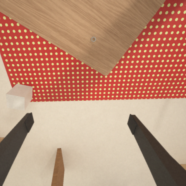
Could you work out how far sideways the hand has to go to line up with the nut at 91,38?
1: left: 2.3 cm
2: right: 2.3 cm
2
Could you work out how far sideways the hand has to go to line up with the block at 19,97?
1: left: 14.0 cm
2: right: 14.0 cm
1
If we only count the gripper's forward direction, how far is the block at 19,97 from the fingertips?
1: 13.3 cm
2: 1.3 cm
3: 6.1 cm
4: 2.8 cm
1
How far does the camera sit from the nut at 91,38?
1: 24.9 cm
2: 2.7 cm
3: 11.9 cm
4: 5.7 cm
1
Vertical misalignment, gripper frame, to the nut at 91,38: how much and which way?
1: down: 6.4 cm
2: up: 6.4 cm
2
